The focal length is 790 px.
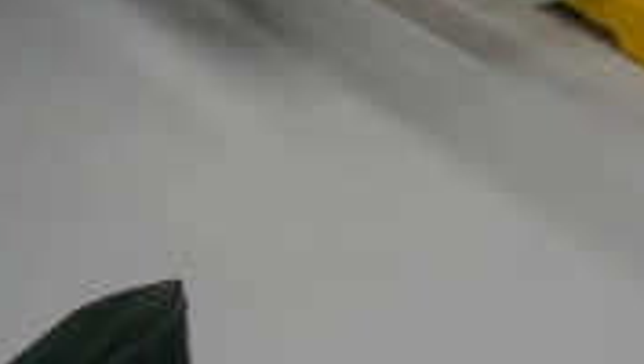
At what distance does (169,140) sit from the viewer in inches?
10.78

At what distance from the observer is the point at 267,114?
29.0 centimetres

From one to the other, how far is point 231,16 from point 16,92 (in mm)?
102

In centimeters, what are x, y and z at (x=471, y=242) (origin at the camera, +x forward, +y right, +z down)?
(23.1, 4.4, 1.8)

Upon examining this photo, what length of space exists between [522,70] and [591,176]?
81 millimetres

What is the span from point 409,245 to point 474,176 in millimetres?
46

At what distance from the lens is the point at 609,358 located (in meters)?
0.191

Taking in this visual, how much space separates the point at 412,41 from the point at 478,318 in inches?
6.88

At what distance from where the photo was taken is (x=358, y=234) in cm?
23.3

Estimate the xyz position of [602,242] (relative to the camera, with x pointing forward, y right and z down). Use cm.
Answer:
(23.2, 8.6, 1.8)

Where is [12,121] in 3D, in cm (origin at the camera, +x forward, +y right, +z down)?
(28.0, -9.9, -1.8)

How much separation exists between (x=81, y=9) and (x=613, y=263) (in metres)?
0.248

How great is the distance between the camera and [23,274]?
0.215 metres

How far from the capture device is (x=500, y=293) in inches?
8.35

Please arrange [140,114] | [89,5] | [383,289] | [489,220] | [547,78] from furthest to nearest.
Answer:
1. [89,5]
2. [547,78]
3. [140,114]
4. [489,220]
5. [383,289]

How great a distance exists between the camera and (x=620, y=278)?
21.8 cm

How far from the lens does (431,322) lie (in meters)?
0.202

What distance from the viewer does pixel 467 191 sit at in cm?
25.3

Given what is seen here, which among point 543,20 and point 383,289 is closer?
point 383,289

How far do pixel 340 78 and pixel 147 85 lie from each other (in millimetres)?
71

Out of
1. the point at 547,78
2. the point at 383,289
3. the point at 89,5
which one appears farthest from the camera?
the point at 89,5

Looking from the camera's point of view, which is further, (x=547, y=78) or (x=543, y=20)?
(x=543, y=20)
